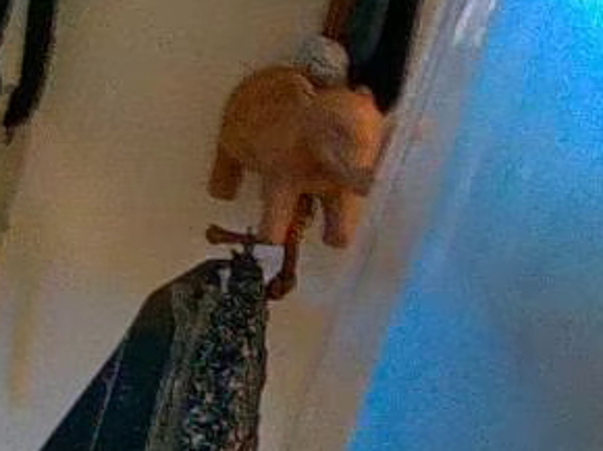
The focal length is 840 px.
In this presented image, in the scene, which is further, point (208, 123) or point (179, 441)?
point (208, 123)

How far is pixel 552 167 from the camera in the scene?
10.4cm

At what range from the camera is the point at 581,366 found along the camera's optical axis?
0.10 metres

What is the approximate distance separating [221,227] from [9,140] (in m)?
0.04

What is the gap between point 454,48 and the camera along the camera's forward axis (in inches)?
4.12

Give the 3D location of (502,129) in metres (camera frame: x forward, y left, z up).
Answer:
(0.106, -0.025, 0.012)

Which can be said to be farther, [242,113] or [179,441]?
[242,113]

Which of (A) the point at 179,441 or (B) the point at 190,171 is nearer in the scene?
(A) the point at 179,441

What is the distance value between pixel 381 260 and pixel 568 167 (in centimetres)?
2.8

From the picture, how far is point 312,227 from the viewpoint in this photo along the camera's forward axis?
0.12 m

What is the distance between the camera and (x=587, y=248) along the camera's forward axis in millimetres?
102

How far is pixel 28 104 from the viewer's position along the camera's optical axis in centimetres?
12.5

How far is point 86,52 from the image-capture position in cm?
12.3

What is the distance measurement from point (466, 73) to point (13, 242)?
2.99 inches

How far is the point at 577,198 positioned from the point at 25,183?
0.268ft

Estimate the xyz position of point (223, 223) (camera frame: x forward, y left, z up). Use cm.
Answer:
(12.5, 1.1, 0.0)

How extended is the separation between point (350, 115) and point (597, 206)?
0.03 metres

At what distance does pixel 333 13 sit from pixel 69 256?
57mm

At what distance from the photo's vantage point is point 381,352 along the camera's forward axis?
11.7 centimetres

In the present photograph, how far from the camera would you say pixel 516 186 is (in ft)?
0.35

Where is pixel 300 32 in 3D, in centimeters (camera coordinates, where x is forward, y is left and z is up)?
(11.3, 0.0, 2.6)
